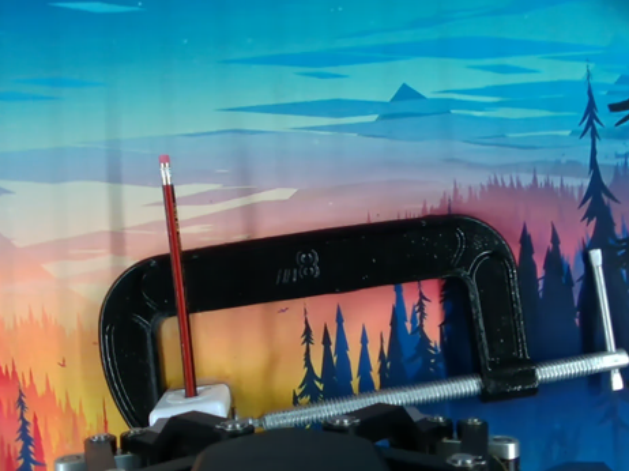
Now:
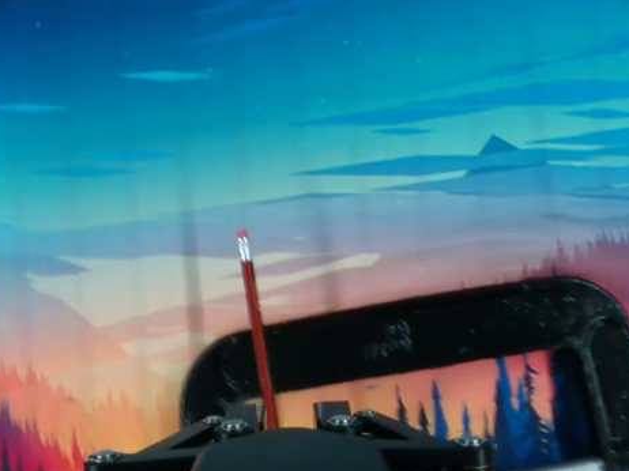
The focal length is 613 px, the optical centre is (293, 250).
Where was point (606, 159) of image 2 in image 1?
[502, 111]
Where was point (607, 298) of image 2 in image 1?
[494, 235]
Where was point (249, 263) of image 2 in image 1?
[170, 186]
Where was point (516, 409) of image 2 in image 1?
[409, 332]
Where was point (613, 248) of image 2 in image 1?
[503, 191]
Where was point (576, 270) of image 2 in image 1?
[469, 209]
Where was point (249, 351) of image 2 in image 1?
[168, 275]
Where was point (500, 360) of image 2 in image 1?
[397, 287]
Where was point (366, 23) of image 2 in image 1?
out of view
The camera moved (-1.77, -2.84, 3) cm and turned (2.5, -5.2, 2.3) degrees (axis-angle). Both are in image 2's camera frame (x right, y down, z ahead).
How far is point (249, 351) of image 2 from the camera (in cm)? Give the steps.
Same point in image 1: (168, 275)
Lens distortion: small
Corrected for the turn = (168, 275) rotated by (-2.5, 5.2, -2.3) degrees = (226, 305)
Disparity in y = 305 - 351 = -46 px
Pixels from centre = 305 - 250 = 55 px
Depth = (focal length * move down - pixels from centre * move ahead) / disparity = (613 * (-2.84) - 55 * 3) / (-46) = (-1740.92 - 165) / (-46) = -1905.92 / (-46) = 41.4 cm
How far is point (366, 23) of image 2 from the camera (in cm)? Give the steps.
Same point in image 1: out of view, so can't triangulate
Depth by eye ~ 42.0 cm
